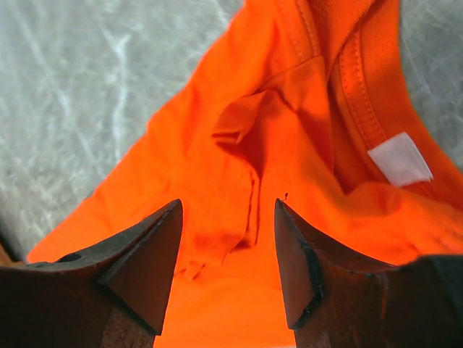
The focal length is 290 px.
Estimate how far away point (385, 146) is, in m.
0.156
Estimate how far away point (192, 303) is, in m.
0.298
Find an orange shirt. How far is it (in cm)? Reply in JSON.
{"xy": [298, 90], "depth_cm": 16.4}
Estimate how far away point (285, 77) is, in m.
0.165
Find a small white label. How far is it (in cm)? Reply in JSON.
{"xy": [398, 157], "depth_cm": 15.4}
